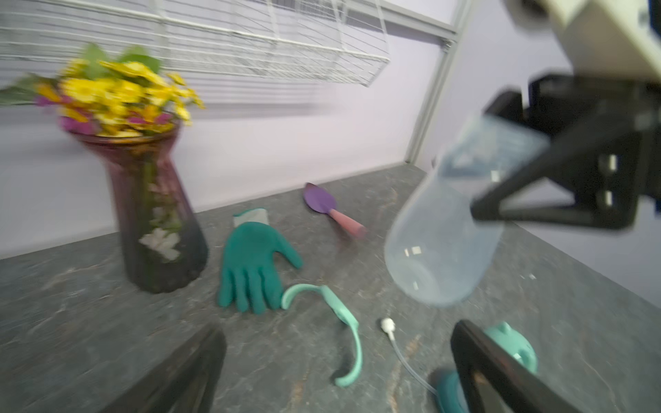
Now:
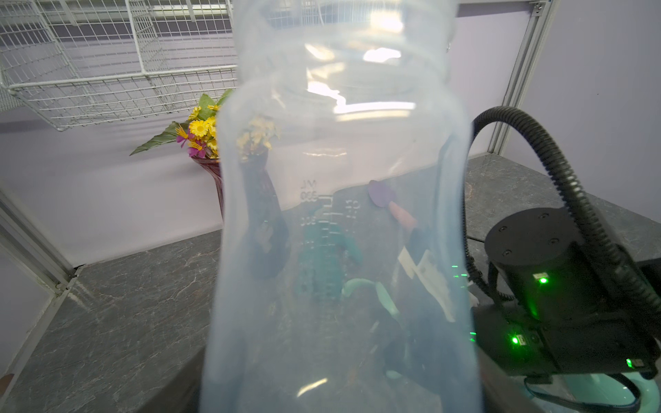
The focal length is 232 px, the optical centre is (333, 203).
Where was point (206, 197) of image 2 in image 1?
[85, 190]
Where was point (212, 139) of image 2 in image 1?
[105, 110]
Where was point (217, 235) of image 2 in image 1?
[103, 242]
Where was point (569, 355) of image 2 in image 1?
moved
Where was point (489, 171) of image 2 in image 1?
[407, 178]
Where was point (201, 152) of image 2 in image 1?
[84, 125]
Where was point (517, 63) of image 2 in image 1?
[429, 88]
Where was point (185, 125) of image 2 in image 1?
[55, 82]
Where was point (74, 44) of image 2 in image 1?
out of view
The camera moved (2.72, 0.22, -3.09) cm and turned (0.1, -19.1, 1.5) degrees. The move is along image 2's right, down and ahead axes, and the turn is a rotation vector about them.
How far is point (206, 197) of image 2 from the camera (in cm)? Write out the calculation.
Match in image 1: (85, 190)
Lens distortion: small
Without the rotation = (85, 190) rotated by (-0.1, 19.1, -1.5) degrees = (210, 197)
Disparity in x = 210 − 206 = 4 px, too small to triangulate
Depth ≈ 51.2 cm
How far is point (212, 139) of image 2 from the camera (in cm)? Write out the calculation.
Match in image 1: (105, 110)
Lens distortion: small
Without the rotation = (105, 110) rotated by (-0.1, 19.1, -1.5) degrees = (221, 134)
Disparity in x = 221 − 212 = 9 px, too small to triangulate
Depth ≈ 30.4 cm
